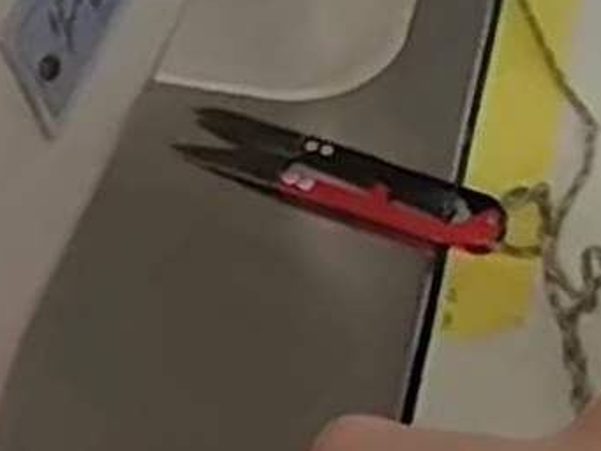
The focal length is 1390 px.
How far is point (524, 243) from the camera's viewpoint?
41.0 cm

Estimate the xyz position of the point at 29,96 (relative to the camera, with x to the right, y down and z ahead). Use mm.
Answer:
(-39, -19, 202)

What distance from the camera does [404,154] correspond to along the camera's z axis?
1.737 ft

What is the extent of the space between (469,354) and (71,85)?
0.702ft

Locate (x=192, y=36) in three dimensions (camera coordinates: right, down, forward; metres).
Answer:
(-0.034, -0.059, 0.434)

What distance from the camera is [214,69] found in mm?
442

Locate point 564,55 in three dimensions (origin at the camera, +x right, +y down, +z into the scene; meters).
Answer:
(0.088, -0.056, 0.458)

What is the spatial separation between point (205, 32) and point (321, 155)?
53 mm

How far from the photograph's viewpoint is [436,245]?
1.372 feet

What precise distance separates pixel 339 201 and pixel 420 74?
0.111 metres

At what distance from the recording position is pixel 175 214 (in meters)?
0.534

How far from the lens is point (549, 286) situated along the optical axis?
401mm

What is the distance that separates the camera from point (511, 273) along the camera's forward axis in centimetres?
40.6

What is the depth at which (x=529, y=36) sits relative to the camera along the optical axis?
46.7cm

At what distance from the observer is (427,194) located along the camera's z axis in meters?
0.424
